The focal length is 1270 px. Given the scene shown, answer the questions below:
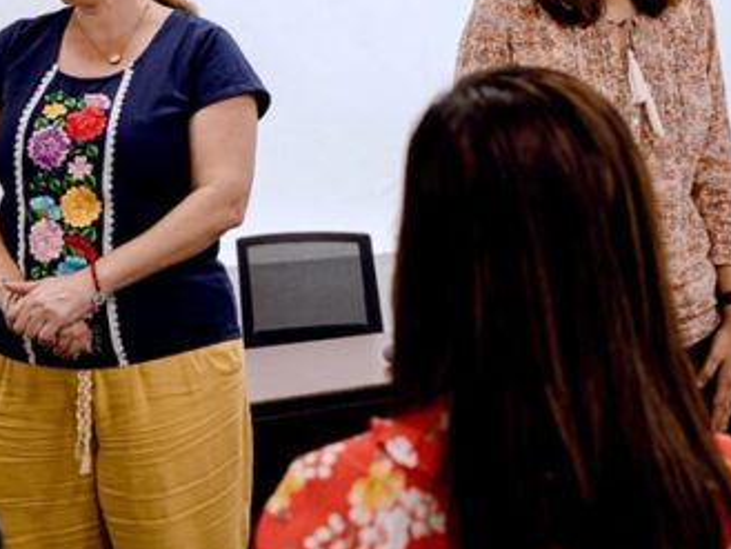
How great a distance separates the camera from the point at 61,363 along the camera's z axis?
1921mm

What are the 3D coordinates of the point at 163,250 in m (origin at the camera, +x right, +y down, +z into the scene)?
(-0.30, -0.04, 1.90)

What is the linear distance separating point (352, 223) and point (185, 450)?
2.61 m

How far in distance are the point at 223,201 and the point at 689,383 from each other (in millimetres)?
1126

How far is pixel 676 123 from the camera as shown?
2.06 m

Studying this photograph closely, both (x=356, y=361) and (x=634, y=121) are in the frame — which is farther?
(x=356, y=361)

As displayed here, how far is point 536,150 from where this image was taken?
0.87m

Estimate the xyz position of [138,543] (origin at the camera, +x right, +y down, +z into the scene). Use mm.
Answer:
(-335, 398, 1922)

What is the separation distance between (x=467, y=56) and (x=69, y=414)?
2.71 feet

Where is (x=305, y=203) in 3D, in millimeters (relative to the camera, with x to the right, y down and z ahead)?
(-205, -246, 4385)

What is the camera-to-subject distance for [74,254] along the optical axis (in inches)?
76.3

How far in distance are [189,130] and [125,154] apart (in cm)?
11

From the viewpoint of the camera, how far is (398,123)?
456 cm

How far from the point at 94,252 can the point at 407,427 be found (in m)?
1.12

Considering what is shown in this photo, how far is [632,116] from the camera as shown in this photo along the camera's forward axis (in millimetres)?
2031

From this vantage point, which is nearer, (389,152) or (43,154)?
(43,154)

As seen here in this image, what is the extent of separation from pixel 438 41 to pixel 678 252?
8.82 ft

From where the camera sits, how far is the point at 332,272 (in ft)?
11.5

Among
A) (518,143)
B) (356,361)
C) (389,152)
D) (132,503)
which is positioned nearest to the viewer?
(518,143)

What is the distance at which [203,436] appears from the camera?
194 cm

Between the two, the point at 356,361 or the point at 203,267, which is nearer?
the point at 203,267

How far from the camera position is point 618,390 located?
34.6 inches

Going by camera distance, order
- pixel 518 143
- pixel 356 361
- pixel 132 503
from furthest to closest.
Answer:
1. pixel 356 361
2. pixel 132 503
3. pixel 518 143
